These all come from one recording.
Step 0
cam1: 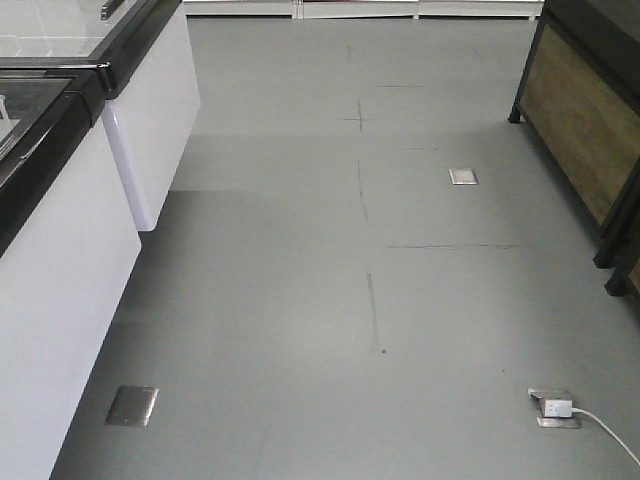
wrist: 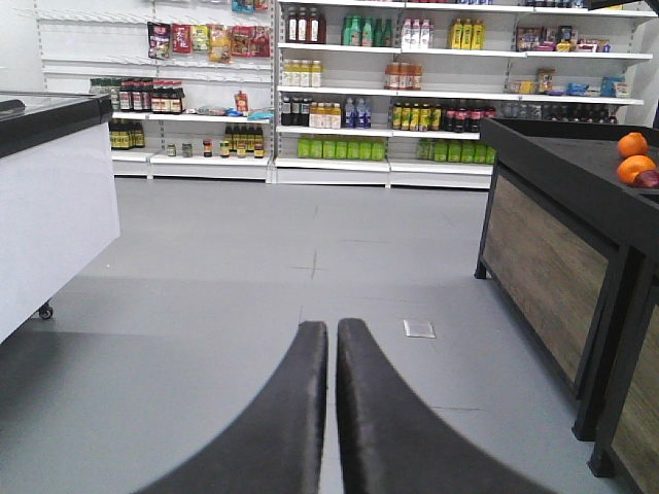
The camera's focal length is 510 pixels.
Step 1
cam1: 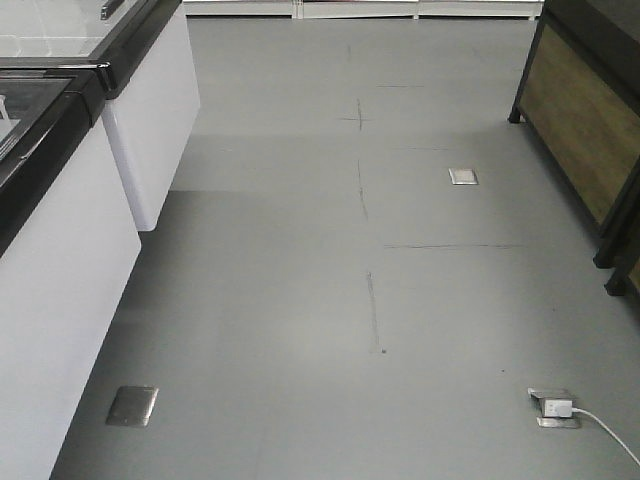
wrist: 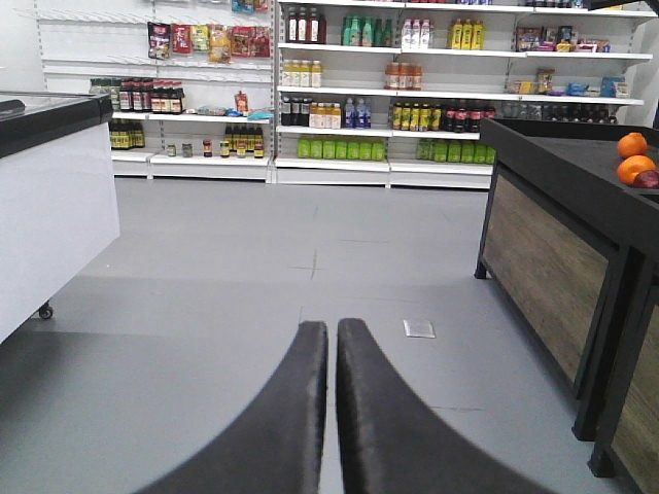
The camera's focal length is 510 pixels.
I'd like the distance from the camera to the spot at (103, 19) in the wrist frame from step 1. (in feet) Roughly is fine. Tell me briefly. 13 ft.
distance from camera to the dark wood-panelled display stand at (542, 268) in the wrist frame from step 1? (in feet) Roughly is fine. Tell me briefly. Roughly 6 ft.
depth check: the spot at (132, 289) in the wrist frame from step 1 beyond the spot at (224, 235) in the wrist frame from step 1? nope
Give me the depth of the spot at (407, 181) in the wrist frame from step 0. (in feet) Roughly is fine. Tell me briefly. 13 ft or so.
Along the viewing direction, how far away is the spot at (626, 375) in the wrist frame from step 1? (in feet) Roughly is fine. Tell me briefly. That's 4 ft.
